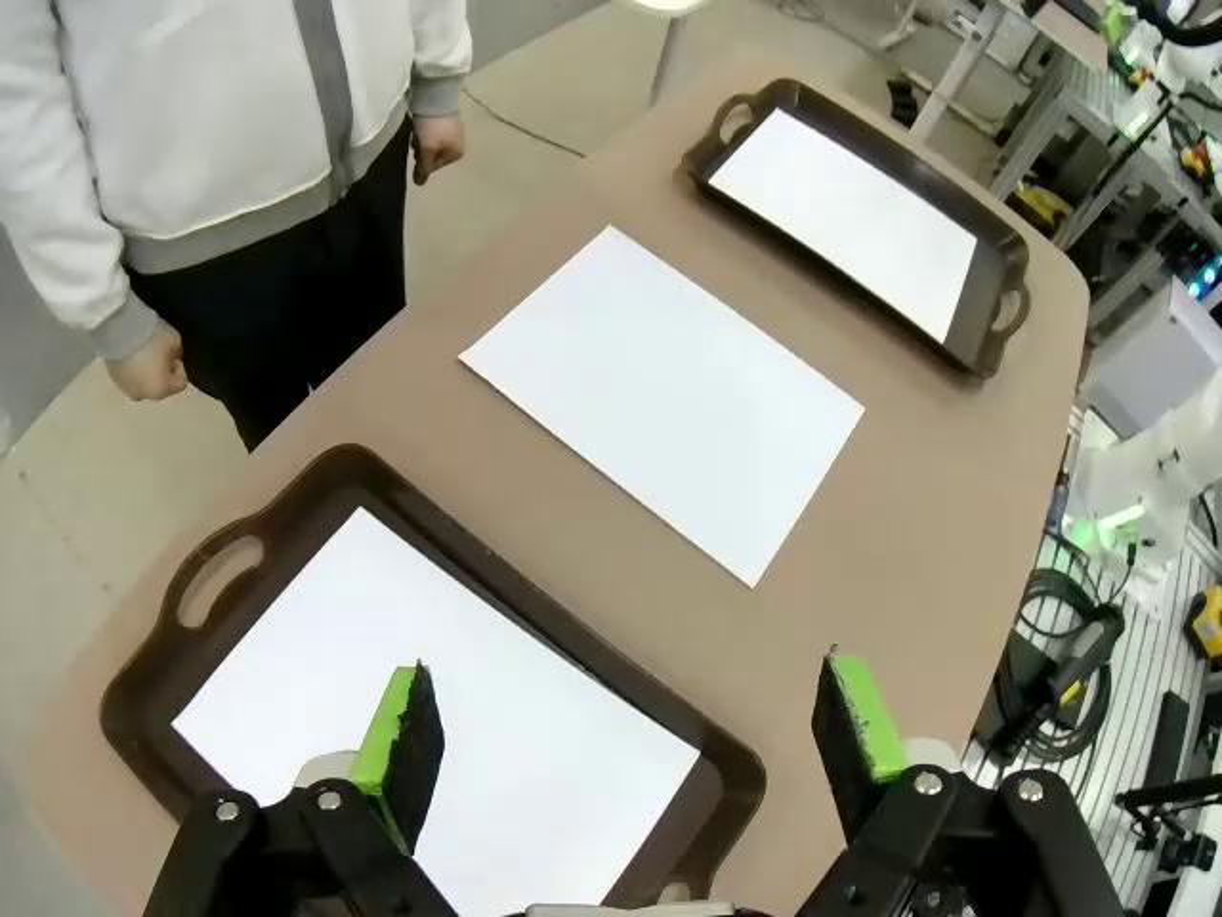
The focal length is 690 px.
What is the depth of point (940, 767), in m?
0.10
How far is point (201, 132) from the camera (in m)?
0.42
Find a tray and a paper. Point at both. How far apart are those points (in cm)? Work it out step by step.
Tray: pixel (711, 810), depth ≈ 43.2 cm
Paper: pixel (642, 371), depth ≈ 57.2 cm
Offset in the image plane ≈ 32.0 cm
Depth offset = 57.2 − 43.2 = 14.0 cm
Straight-line distance = √(offset in the image plane² + depth offset²) = √(32.0² + 14.0²) = 34.9 cm
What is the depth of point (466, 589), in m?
0.47
